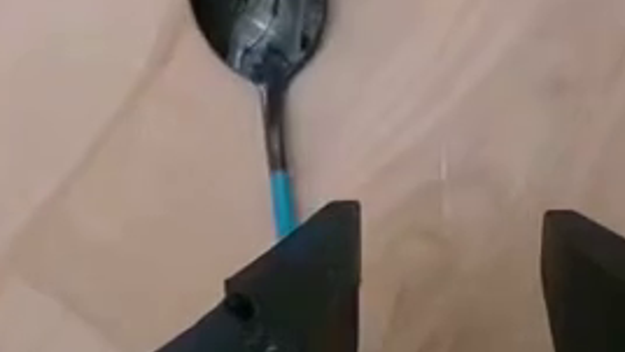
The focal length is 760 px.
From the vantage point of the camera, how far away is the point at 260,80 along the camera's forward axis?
7.31 inches

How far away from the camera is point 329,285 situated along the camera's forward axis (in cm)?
9.5

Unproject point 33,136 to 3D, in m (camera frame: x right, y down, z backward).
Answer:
(-0.070, -0.010, -0.198)

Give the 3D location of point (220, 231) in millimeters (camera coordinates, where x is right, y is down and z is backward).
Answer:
(-22, 13, -189)

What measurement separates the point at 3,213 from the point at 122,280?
1.38 inches

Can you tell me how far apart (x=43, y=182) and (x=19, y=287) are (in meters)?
0.03

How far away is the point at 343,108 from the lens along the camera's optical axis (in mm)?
187

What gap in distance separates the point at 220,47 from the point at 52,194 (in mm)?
56

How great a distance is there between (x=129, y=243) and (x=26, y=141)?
0.124 ft

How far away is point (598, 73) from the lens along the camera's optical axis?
0.590ft

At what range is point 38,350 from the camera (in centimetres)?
19.2

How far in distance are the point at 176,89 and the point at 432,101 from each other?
0.07 m

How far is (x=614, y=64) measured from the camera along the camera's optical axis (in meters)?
0.18

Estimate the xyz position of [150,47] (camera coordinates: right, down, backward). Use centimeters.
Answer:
(-4.1, -3.3, -19.6)

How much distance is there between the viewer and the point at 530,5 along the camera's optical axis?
0.18 m

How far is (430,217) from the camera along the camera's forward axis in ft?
0.60

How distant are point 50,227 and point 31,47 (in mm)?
47

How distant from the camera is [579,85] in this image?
0.591 ft
